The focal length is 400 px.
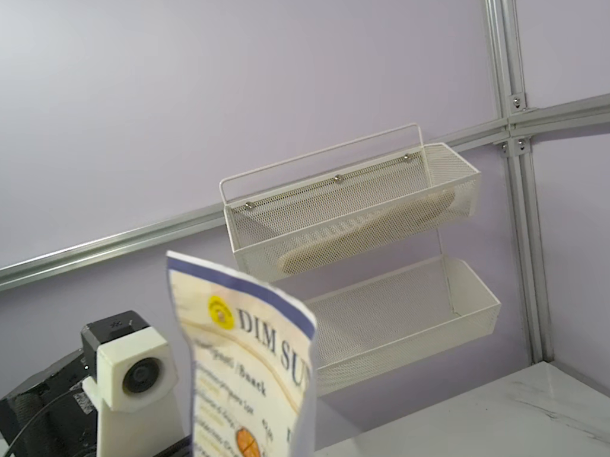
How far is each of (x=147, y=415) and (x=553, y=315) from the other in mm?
717

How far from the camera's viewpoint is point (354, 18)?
2.049ft

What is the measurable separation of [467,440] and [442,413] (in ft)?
0.229

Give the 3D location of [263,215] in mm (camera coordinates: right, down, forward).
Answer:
(-61, -15, 603)

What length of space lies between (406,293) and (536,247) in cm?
24.6

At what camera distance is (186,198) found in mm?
606

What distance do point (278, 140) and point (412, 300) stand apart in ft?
1.054

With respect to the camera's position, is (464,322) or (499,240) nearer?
(464,322)

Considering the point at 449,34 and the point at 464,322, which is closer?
the point at 464,322

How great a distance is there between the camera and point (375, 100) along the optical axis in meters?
0.640

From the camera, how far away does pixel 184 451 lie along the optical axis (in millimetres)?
215

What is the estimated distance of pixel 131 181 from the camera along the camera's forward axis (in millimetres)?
592

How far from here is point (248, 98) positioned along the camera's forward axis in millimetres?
610

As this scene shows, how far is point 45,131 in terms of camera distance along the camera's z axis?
1.869ft

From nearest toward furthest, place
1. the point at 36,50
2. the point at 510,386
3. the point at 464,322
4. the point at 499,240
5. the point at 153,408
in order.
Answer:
the point at 153,408, the point at 464,322, the point at 36,50, the point at 510,386, the point at 499,240

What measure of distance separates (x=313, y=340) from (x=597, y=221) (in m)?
0.629

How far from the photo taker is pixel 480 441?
551 mm

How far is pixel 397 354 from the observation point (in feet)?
1.719

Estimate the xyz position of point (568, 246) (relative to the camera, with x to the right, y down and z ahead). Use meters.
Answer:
(0.417, 0.029, 0.628)

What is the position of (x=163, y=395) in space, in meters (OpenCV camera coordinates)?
(-0.072, 0.080, 0.198)

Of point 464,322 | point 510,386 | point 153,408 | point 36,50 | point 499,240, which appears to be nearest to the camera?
point 153,408
